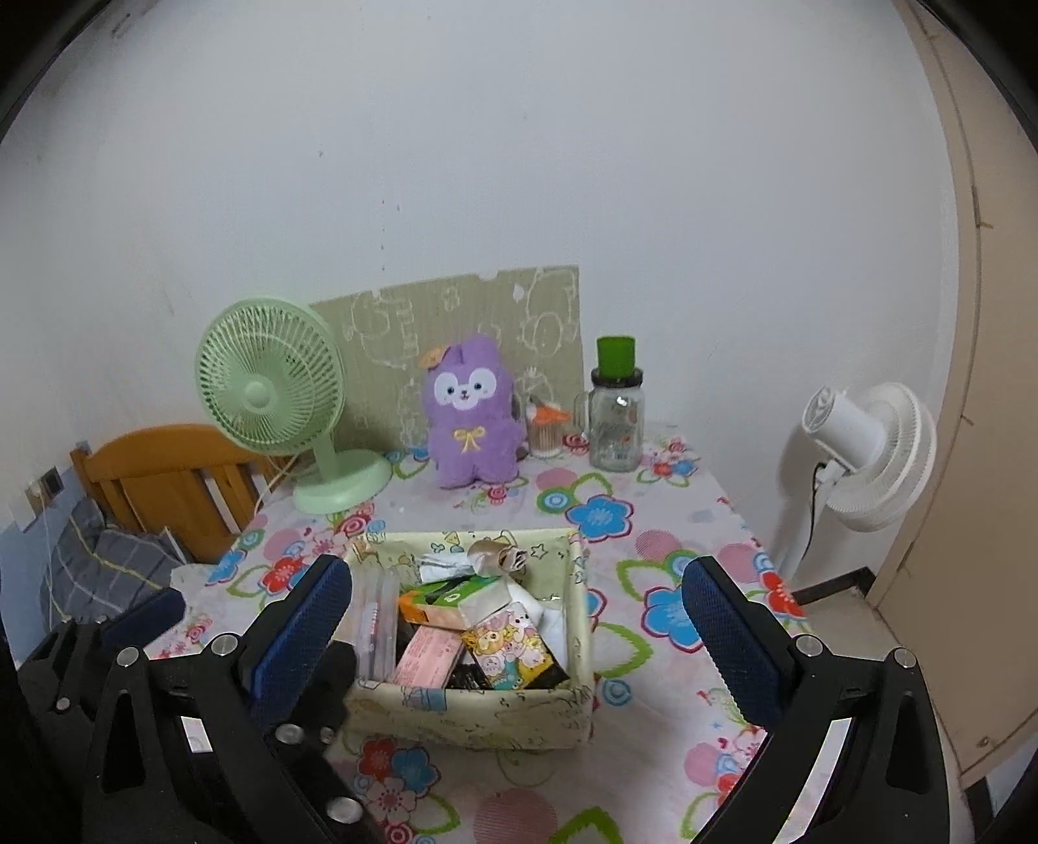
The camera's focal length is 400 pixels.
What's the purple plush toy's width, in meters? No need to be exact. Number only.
0.12
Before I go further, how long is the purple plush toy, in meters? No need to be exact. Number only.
0.21
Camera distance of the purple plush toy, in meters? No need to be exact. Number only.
0.55
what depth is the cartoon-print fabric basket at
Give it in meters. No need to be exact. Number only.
0.19
